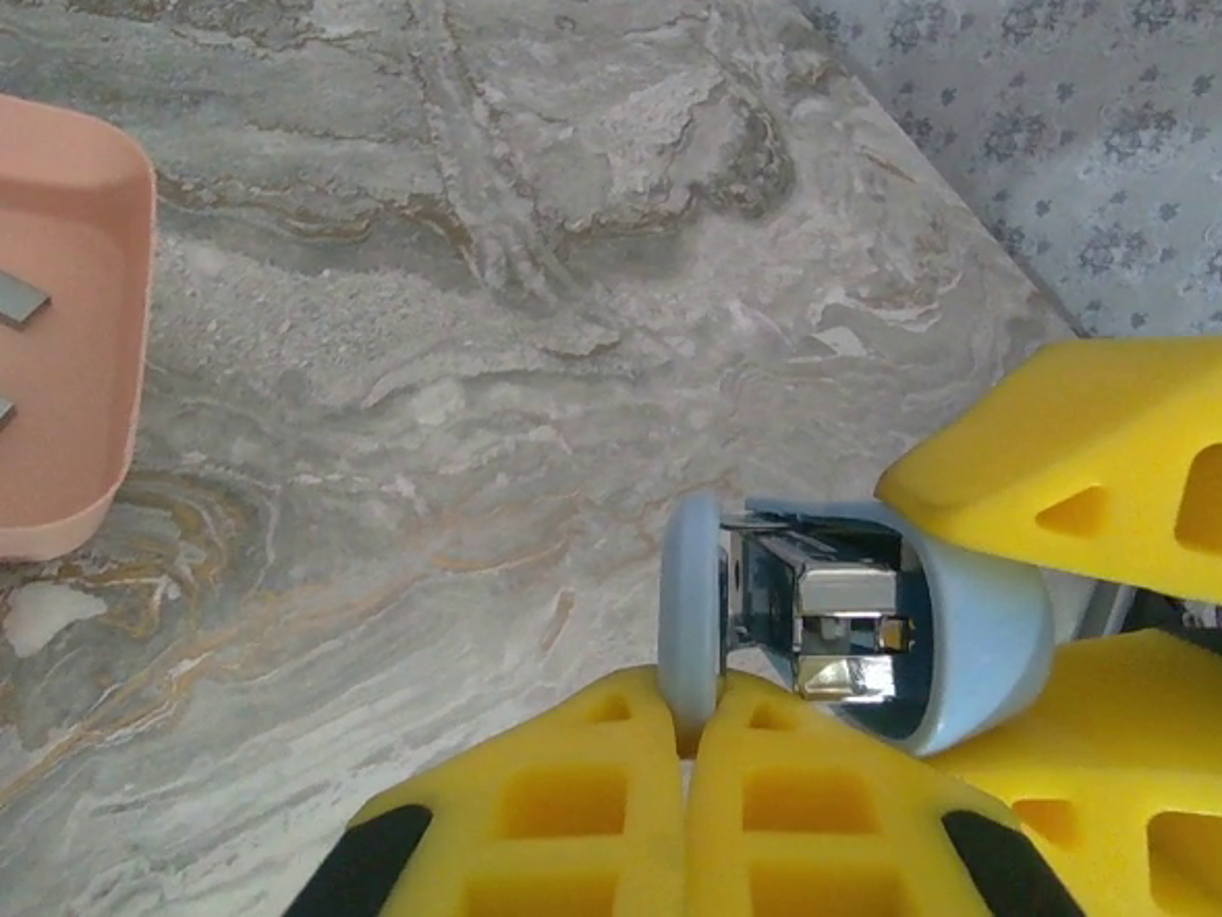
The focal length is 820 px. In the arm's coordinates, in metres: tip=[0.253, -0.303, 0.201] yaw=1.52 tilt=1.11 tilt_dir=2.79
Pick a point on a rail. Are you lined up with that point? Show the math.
Rail: at (830, 617)
Going straight down, the gripper lands at: (360, 856)
Gap right in the image ≈ 0.006 m
Gap up in the image ≈ 0.007 m
Image right, in the arm's axes = (cos(yaw), sin(yaw)) = (cos(1.52), sin(1.52)) = (0.051, 0.999)
Image up, in the arm's axes = (-sin(yaw), cos(yaw)) = (-0.999, 0.051)
Move = gap right × image right + gap up × image up = 0.006 × (0.051, 0.999) + 0.007 × (-0.999, 0.051) = (-0.007, 0.006) m
Goal = tip + move = (0.253, -0.303) + (-0.007, 0.006) = (0.246, -0.297) m
Distance to move = √((-0.007)² + 0.006²) = 0.009 m
Lined up (within 0.02 m)? 0.009 < 0.02, so yes
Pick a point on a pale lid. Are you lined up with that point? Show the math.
Pale lid: at (689, 617)
Going straight down, the gripper lands at: (360, 856)
Gap right in the image ≈ -0.009 m, ignoring height (the point only appears right of the landing spot because of the viewpoint)
Gap up in the image ≈ 0.006 m
Image right, in the arm's axes = (cos(yaw), sin(yaw)) = (cos(1.52), sin(1.52)) = (0.051, 0.999)
Image up, in the arm's axes = (-sin(yaw), cos(yaw)) = (-0.999, 0.051)
Move = gap right × image right + gap up × image up = -0.009 × (0.051, 0.999) + 0.006 × (-0.999, 0.051) = (-0.006, -0.009) m
Goal = tip + move = (0.253, -0.303) + (-0.006, -0.009) = (0.247, -0.312) m
Distance to move = √((-0.006)² + (-0.009)²) = 0.011 m
Lined up (within 0.02 m)? 0.011 < 0.02, so yes
